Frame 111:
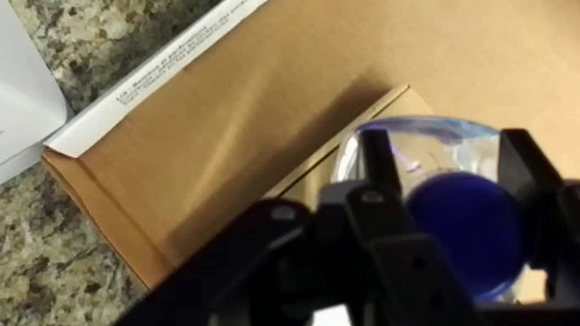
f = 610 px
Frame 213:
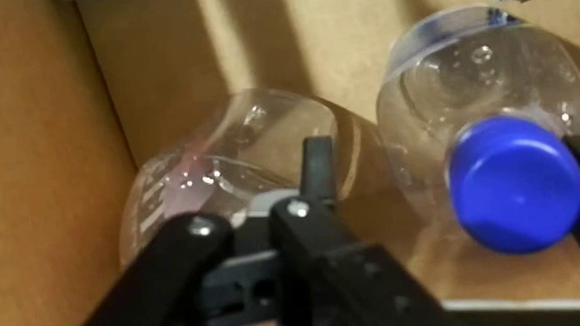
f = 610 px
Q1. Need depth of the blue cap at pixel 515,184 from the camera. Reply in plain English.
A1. The camera is 13.3cm from the blue cap at pixel 515,184.

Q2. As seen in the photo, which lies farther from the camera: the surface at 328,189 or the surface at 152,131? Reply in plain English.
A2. The surface at 152,131 lies farther out.

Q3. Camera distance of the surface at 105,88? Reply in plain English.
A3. Looks like 33.8cm.

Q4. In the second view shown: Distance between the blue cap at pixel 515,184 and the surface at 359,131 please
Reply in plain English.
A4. Roughly 18.0cm.

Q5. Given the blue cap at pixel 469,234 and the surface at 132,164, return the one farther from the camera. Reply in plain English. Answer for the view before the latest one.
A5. The surface at 132,164 is further away.

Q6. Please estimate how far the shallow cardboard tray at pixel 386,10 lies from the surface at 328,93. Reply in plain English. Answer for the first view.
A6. approx 6.5cm

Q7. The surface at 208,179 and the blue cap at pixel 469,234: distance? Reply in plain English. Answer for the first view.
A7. Roughly 24.1cm in a straight line.

